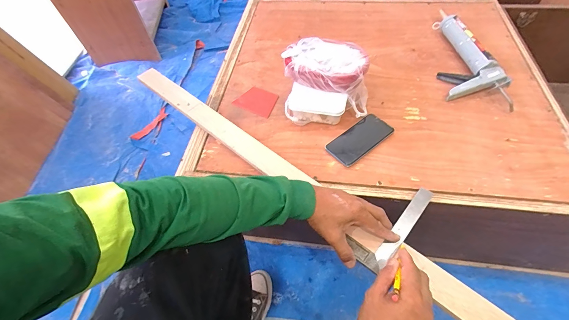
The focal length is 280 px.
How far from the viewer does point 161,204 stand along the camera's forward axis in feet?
1.147

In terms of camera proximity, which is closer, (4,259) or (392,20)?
(4,259)

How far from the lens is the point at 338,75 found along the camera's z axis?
0.609 metres

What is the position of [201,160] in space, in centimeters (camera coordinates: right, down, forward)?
(-18.6, 0.0, 63.5)

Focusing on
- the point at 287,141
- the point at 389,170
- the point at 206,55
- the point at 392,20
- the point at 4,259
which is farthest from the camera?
the point at 206,55

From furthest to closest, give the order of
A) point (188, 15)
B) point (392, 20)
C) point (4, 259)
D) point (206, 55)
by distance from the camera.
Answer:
point (188, 15) → point (206, 55) → point (392, 20) → point (4, 259)

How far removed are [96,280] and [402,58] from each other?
841 mm

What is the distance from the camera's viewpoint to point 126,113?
1.211 metres

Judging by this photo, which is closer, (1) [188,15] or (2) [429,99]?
(2) [429,99]

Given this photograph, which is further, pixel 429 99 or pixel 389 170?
pixel 429 99

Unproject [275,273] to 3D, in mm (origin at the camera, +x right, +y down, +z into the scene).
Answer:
(-25, 328, 811)

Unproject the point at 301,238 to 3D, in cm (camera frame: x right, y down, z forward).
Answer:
(5.3, 23.9, 85.7)

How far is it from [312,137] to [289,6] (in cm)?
57.6

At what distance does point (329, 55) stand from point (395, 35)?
35.1 centimetres

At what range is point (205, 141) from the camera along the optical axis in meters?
0.667

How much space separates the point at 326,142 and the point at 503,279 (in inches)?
24.43

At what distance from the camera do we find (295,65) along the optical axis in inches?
25.07

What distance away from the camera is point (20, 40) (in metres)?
1.253

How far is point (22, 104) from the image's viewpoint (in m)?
1.046

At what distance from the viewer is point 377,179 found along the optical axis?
58.3 centimetres

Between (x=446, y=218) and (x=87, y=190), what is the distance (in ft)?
2.041

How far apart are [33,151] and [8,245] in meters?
1.049

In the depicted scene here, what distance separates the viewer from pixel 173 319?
38.8 cm
